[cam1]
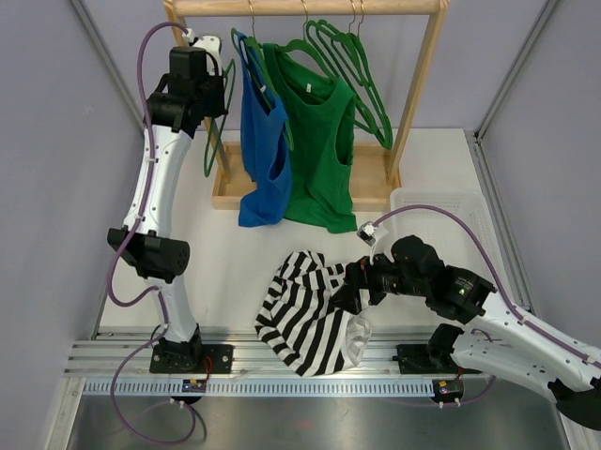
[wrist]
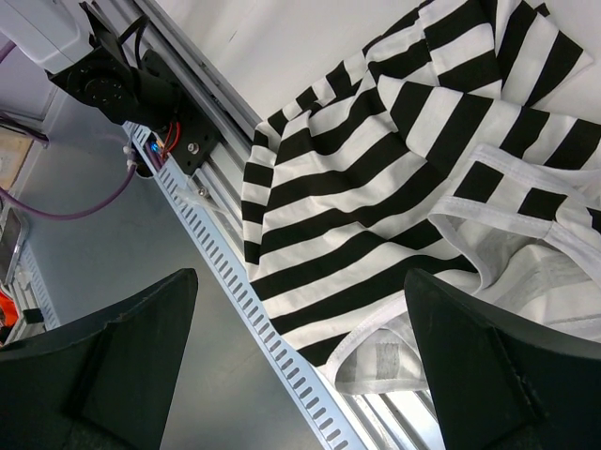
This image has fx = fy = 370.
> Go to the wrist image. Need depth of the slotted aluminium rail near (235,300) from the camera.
41.1 centimetres
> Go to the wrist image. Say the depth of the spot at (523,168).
23.1 centimetres
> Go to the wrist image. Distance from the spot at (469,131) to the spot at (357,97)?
8.8 centimetres
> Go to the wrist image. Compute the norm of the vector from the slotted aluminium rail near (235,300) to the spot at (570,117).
34.3 centimetres
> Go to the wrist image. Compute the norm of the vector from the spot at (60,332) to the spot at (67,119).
70.6 centimetres
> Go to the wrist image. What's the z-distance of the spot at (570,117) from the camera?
24.5 centimetres
